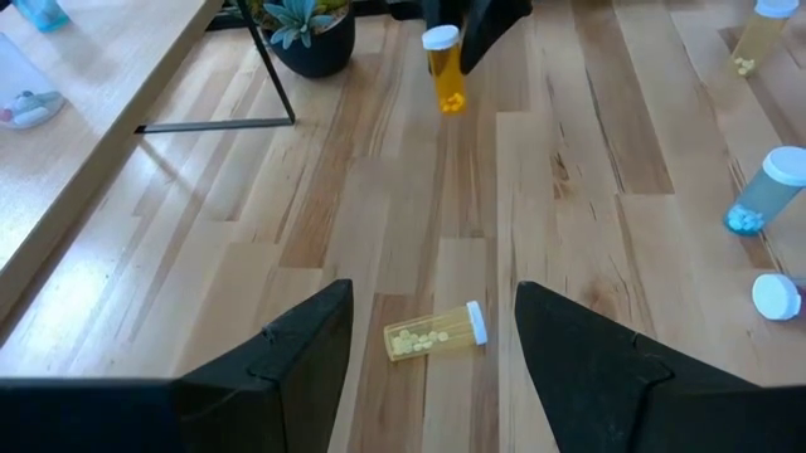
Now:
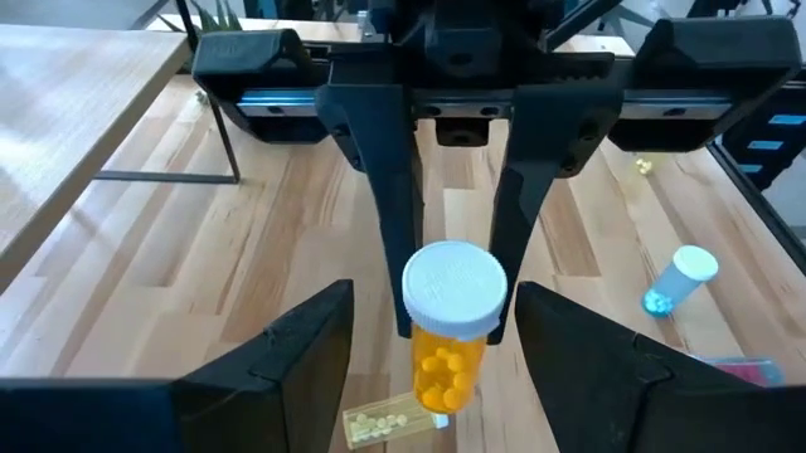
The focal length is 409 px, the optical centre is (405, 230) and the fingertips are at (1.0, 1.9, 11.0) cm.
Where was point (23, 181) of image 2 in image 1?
[90, 119]
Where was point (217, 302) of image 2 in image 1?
[276, 232]
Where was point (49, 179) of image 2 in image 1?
[109, 114]
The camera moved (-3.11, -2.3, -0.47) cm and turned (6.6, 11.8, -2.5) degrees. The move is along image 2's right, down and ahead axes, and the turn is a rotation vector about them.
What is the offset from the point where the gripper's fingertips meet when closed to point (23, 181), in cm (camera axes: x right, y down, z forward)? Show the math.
In image 1: (90, 119)
Lens distortion: small
Corrected for the turn = (90, 119) rotated by (-6.6, -11.8, 2.5) degrees = (-53, 133)
Shift in x = -53 - 23 = -76 px
Pixels from centre = -53 - 405 = -458 px
Depth = (focal length * move right - pixels from centre * move ahead) / shift = (409 * (-3.11) - (-458) * (-0.47)) / (-76) = (-1271.99 - 215.26) / (-76) = -1487.25 / (-76) = 19.6 cm
Right of the camera: about -18.6 cm
Down from the camera: about -2.3 cm
From the fingertips = (right, down, depth) - fingertips = (-18.6, -2.3, 19.6) - (1.0, 1.9, 11.0) = (-19.6, -4.2, 8.6) cm
Would closing now pinch that exact spot? no
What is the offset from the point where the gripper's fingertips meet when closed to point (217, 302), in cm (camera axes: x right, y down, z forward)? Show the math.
In image 1: (276, 232)
Lens distortion: small
Corrected for the turn = (276, 232) rotated by (-6.6, -11.8, 2.5) degrees = (173, 274)
Shift in x = 173 - 217 = -44 px
Pixels from centre = 173 - 405 = -232 px
Depth = (focal length * move right - pixels from centre * move ahead) / shift = (409 * (-3.11) - (-232) * (-0.47)) / (-44) = (-1271.99 - 109.04) / (-44) = -1381.03 / (-44) = 31.4 cm
Right of the camera: about -14.6 cm
Down from the camera: about 5.6 cm
From the fingertips = (right, down, depth) - fingertips = (-14.6, 5.6, 31.4) - (1.0, 1.9, 11.0) = (-15.6, 3.7, 20.4) cm
Would closing now pinch that exact spot? no
